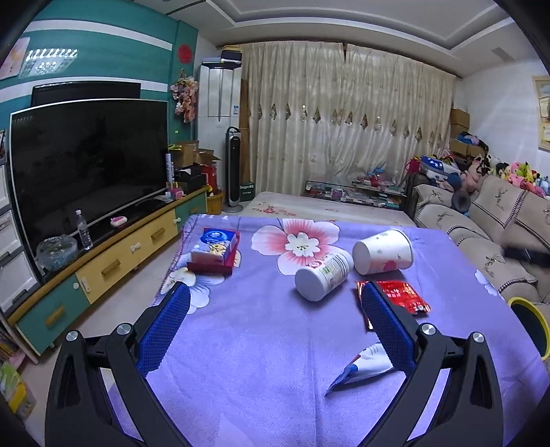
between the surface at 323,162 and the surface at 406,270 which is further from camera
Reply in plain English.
The farther one is the surface at 323,162.
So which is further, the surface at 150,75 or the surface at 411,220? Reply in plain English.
It's the surface at 411,220.
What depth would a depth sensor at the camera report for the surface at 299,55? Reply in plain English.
Looks like 6.8 ft.
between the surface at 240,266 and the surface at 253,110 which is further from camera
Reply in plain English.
The surface at 253,110 is farther.
